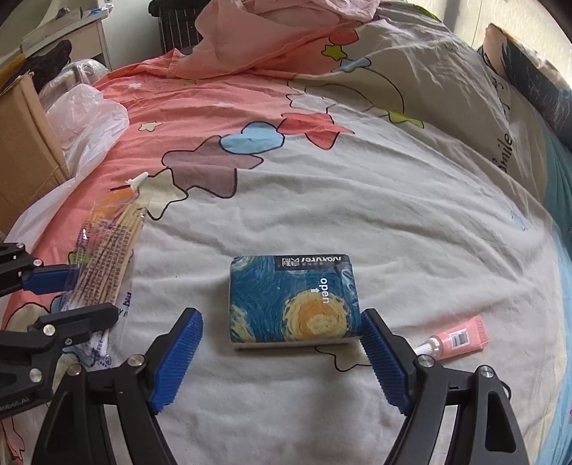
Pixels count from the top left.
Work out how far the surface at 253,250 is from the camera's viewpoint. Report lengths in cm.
roughly 14.7cm
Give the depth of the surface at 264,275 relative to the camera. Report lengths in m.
roughly 0.115m
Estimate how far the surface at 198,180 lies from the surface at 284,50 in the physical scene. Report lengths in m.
roughly 0.299m
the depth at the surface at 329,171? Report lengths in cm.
roughly 19.2cm
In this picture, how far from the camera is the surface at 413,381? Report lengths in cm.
roughly 6.0cm
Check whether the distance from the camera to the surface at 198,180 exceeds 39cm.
nope
